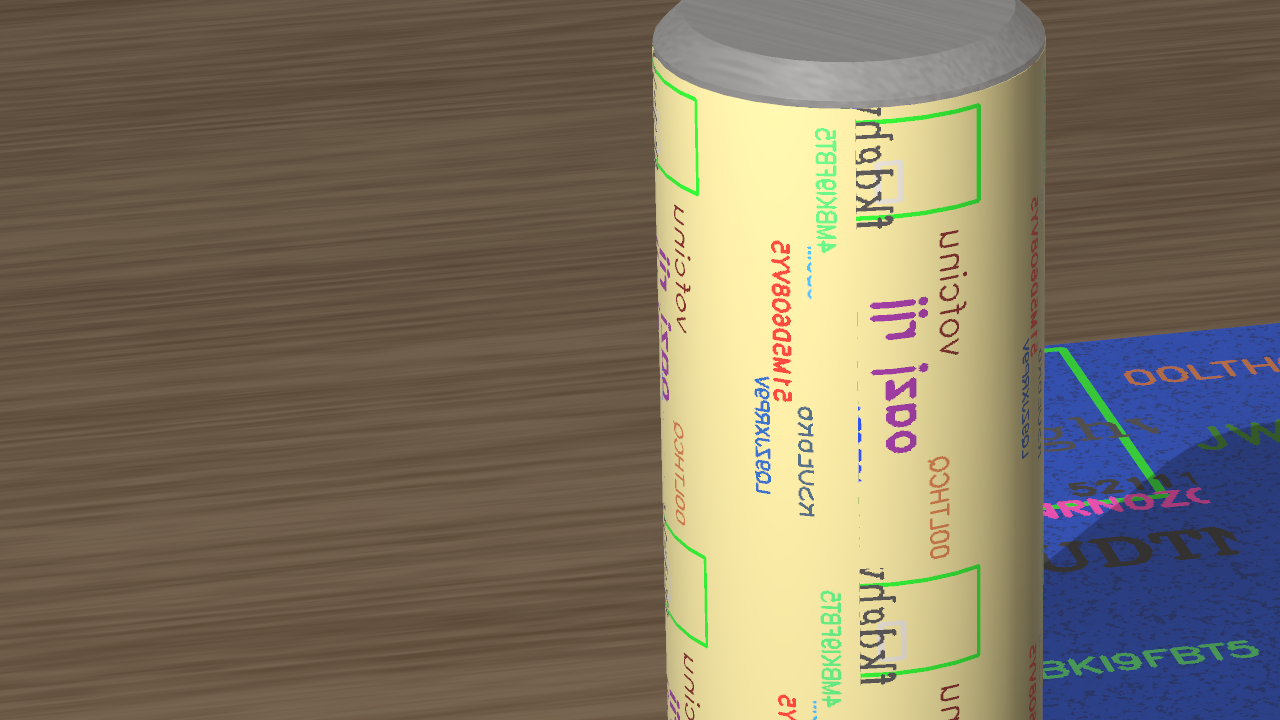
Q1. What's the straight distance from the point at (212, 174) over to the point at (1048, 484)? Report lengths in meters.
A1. 2.153

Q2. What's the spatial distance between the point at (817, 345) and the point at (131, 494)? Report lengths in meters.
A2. 1.945

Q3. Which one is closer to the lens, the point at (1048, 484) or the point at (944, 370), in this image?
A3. point at (944, 370)

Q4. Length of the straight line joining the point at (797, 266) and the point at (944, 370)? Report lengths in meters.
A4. 0.025

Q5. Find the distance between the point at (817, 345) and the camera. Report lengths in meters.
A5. 0.753

